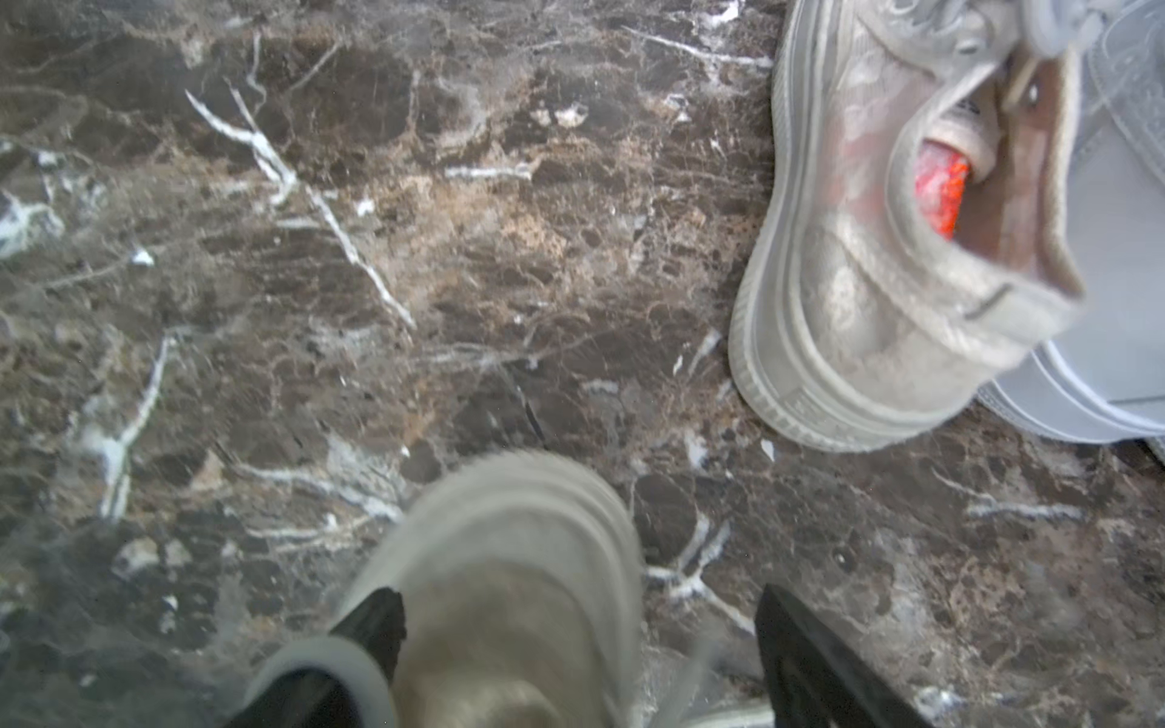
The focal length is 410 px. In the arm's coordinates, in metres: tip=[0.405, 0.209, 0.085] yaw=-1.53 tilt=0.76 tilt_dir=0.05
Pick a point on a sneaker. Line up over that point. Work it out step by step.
Sneaker: pixel (880, 316)
Going straight down, the gripper lands at: (579, 566)
Error right in the image ≈ 0.086 m
Error up in the image ≈ 0.071 m
Image right, in the arm's axes = (cos(yaw), sin(yaw)) = (cos(-1.53), sin(-1.53)) = (0.041, -0.999)
Image up, in the arm's axes = (-sin(yaw), cos(yaw)) = (0.999, 0.041)
Move = error right · image right + error up · image up = 0.086 · (0.041, -0.999) + 0.071 · (0.999, 0.041) = (0.074, -0.083) m
Target = tip + move = (0.405, 0.209) + (0.074, -0.083) = (0.479, 0.126) m
Distance to move = √(0.074² + (-0.083)²) = 0.111 m
Lined up before the move (within 0.02 m)? 0.111 ≥ 0.02, so no
